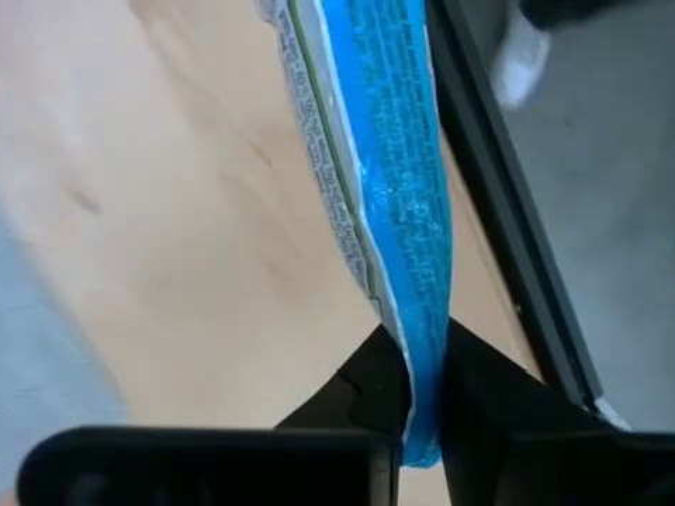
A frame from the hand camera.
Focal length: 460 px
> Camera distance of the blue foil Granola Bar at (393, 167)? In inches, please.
2.7
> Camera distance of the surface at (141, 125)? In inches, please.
8.1
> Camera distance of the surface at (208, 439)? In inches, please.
1.4
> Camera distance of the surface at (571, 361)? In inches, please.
10.0
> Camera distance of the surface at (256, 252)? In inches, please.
8.7
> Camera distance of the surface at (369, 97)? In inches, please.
2.6
